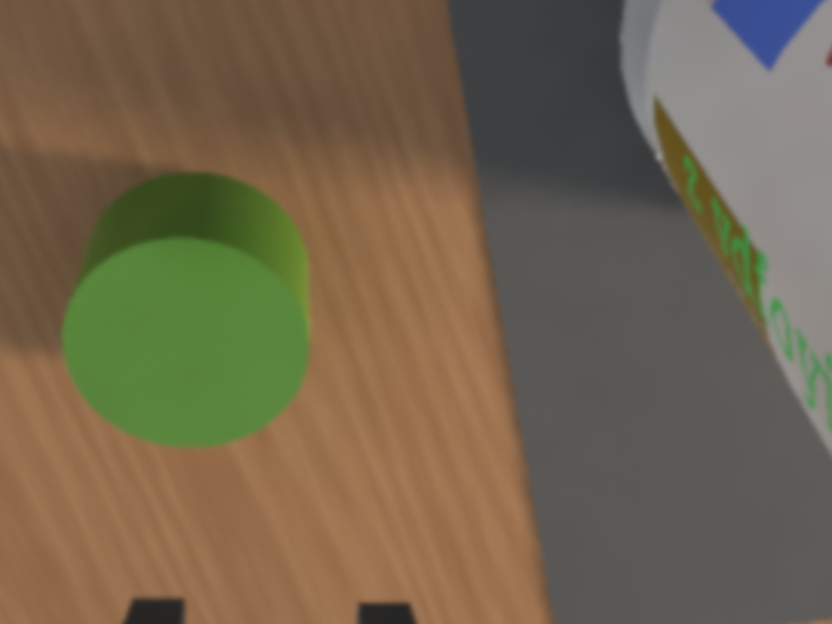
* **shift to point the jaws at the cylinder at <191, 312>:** Left by 11 millimetres, then up by 15 millimetres.
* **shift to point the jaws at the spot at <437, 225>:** Right by 24 millimetres, then up by 18 millimetres.
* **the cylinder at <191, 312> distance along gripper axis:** 41 millimetres.
